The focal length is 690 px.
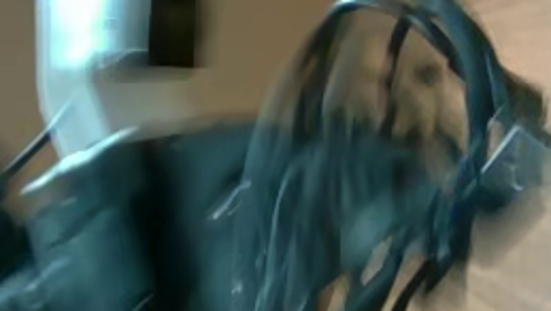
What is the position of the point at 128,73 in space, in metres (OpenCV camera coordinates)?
(-0.043, -0.024, 0.202)

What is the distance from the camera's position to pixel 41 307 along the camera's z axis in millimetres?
210

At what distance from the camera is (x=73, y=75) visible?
0.20 m

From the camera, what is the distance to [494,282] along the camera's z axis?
1.390 ft

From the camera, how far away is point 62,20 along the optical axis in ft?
0.66

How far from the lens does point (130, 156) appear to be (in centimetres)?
18.6

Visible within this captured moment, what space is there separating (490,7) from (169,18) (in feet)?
1.40

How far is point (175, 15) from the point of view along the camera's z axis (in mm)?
218

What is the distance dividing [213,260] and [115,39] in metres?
0.07

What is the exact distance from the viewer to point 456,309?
1.473 ft

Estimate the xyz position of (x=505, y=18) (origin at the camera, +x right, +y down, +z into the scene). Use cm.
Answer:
(17.7, -10.6, 54.7)

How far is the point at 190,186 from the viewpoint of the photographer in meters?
0.19

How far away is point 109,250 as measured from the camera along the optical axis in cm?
18.1

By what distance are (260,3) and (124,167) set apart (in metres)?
0.79

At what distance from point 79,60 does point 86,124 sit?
18mm

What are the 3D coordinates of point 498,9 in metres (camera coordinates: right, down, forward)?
(0.178, -0.116, 0.565)

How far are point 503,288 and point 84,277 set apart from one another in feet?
0.98
